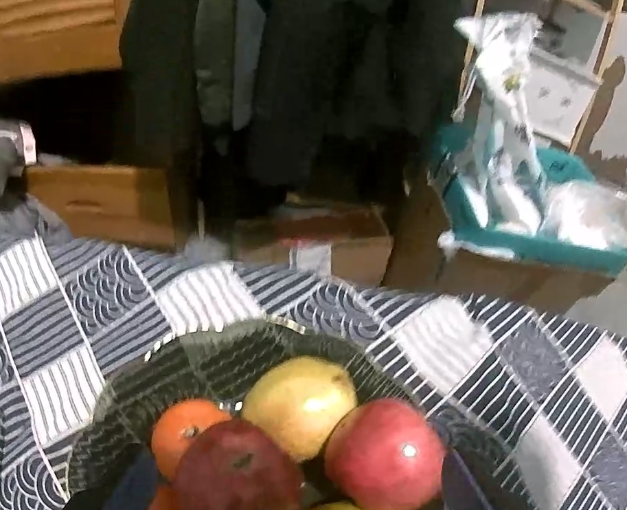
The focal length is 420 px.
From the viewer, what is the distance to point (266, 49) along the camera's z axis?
0.474 m

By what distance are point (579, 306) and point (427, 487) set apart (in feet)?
3.386

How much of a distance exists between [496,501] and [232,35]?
54.3 centimetres

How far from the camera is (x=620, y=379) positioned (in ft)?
1.172

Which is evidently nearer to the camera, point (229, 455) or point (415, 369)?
point (229, 455)

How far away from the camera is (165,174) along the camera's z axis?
28.86 inches

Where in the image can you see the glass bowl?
[135, 441]

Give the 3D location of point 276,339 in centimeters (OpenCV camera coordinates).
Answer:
(-3.0, 6.8, 33.2)

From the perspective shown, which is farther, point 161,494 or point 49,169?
point 49,169

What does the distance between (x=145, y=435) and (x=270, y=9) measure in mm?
470

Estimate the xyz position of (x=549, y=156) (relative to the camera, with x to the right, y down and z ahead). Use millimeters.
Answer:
(470, -217, 740)

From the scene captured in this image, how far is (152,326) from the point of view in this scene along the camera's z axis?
12.98 inches

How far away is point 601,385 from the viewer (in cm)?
35.1

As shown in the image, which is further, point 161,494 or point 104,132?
point 104,132

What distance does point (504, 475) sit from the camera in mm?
257

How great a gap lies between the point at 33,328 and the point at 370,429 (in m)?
0.307

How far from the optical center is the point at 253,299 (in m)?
0.359

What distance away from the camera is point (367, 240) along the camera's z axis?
0.765 metres
